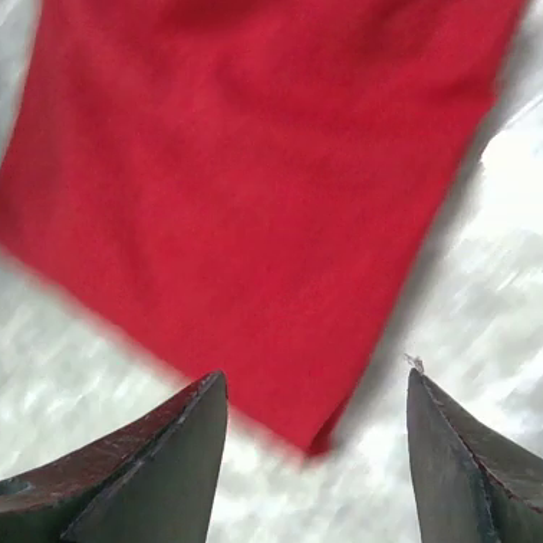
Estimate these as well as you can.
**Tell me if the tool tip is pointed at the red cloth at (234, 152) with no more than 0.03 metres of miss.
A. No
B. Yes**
A.

